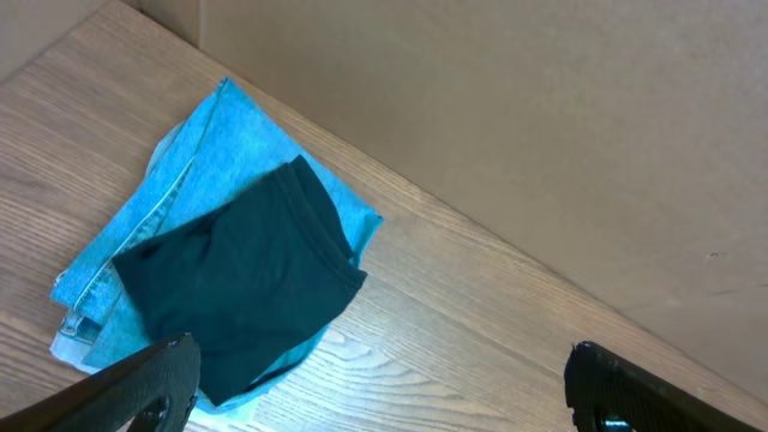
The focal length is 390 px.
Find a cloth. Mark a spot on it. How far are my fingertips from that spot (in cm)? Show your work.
Where the fingertips would meet: at (382, 355), depth ≈ 9.5 cm
Cloth: at (244, 280), depth ≈ 33.1 cm
Ahead = object depth - fingertip depth = 33.1 - 9.5 = 23.6 cm
Right of the fingertips ≈ -12.0 cm
Down from the fingertips ≈ 2.0 cm
Distance = √(ahead² + right² + down²) = √(23.6² + (-12.0)² + 2.0²) = 26.6 cm
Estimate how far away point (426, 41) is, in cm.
40.0
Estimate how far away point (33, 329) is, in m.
0.365
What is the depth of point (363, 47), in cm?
43.2
